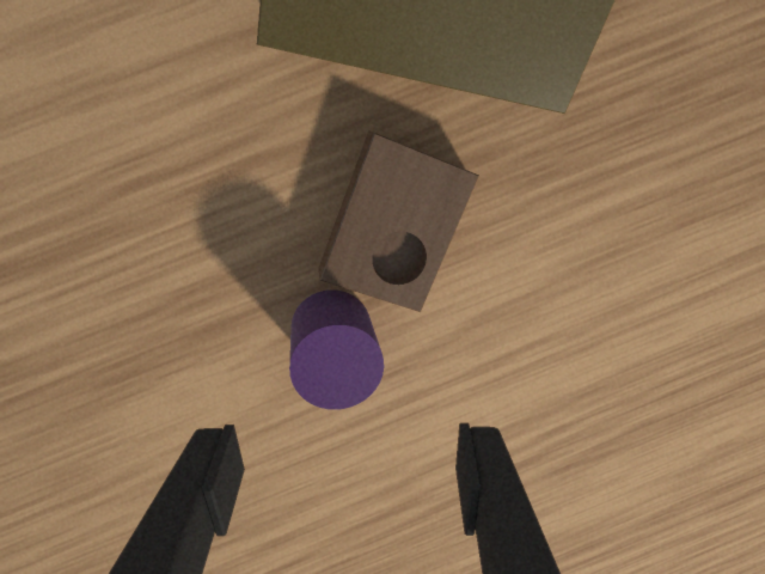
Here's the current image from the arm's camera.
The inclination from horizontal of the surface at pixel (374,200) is 0°.
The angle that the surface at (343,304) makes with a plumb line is 0°.
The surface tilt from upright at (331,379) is 90°.
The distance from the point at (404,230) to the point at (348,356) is 5.4cm.
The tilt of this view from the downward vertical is 21°.
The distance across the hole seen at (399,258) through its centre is 2.2cm.
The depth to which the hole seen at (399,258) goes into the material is 0.8cm.
